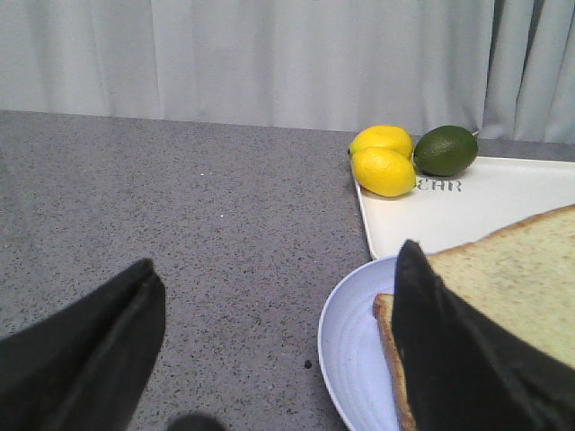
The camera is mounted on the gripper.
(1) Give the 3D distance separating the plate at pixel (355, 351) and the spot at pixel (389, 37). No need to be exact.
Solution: 47 centimetres.
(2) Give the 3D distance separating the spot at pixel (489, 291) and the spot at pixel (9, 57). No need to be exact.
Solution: 72 centimetres.
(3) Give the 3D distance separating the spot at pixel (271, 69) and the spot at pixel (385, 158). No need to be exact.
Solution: 26 centimetres.
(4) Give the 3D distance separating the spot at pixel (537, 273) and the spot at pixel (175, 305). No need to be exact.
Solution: 28 centimetres.
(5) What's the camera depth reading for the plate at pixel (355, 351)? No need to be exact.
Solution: 34 centimetres.
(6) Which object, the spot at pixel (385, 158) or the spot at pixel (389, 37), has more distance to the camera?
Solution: The spot at pixel (389, 37).
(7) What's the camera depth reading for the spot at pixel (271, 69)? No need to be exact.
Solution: 66 centimetres.
